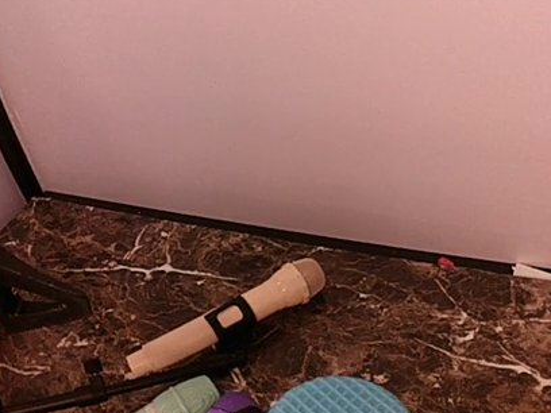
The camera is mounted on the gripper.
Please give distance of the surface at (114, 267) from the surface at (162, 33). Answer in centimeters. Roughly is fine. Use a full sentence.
The 3D distance between the surface at (114, 267) and the surface at (162, 33) comes to 32cm.
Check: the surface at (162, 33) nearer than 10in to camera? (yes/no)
No
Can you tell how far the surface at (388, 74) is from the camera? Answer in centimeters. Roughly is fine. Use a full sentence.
Measured from the camera, the surface at (388, 74) is 45cm away.
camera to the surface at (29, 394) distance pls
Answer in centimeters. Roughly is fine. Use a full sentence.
The estimated depth of the surface at (29, 394) from the camera is 46cm.
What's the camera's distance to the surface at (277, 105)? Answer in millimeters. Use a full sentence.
The surface at (277, 105) appears at a camera distance of 524mm.
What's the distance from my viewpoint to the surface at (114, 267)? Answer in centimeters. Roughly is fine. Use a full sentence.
The surface at (114, 267) is at a depth of 61cm.
